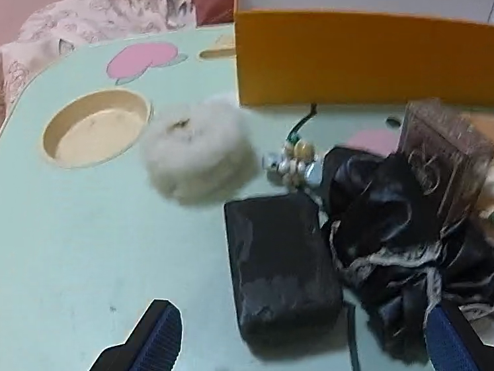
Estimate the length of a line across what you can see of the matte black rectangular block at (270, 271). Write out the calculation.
Physical size ≈ 3.7 cm
Opposite edges: (231, 277), (332, 262)
Size in pixels = √((332 − 231)² + (277 − 262)²) = 102 px
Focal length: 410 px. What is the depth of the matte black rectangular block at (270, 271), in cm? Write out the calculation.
Depth = focal length × physical size / size in pixels = 410 × 3.7 / 102 = 14.9 cm
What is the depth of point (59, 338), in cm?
14.8
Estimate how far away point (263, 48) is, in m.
0.22
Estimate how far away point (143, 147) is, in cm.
19.3
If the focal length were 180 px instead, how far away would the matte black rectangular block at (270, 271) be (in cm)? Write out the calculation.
Depth = focal length × physical size / size in pixels = 180 × 3.7 / 102 = 6.5 cm
